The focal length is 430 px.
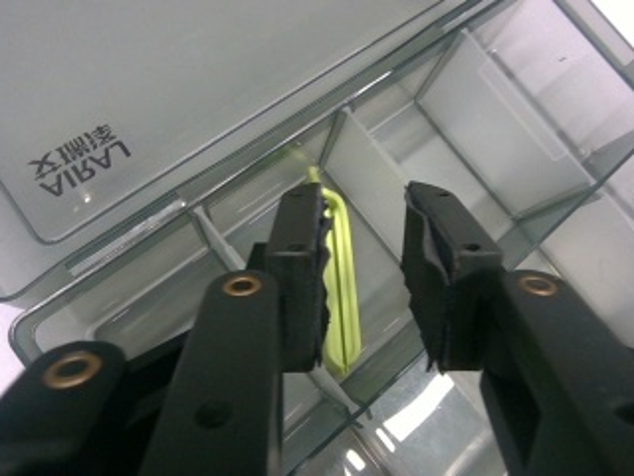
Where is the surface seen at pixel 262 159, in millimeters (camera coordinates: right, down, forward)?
(-15, -22, 120)

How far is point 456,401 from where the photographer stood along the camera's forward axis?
0.470 ft

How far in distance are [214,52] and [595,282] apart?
6.31 inches

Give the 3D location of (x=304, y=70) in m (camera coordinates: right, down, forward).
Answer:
(-0.005, -0.062, 0.158)

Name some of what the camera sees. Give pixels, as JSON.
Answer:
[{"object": "yellow-green strip", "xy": [341, 288]}]

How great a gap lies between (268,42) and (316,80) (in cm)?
2.4

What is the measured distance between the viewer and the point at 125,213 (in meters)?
0.12

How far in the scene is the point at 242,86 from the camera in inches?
6.06

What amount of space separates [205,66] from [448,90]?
87mm

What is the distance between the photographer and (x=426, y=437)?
0.14 meters

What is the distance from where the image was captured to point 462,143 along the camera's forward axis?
6.36 inches

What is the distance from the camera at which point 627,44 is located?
0.15 metres

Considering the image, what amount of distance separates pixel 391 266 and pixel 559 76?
119mm

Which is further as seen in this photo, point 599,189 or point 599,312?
point 599,312

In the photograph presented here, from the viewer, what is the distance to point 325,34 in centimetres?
16.4

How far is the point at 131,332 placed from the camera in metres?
0.14

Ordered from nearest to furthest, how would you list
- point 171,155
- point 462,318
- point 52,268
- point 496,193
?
1. point 462,318
2. point 52,268
3. point 171,155
4. point 496,193

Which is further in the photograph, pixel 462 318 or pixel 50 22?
pixel 50 22
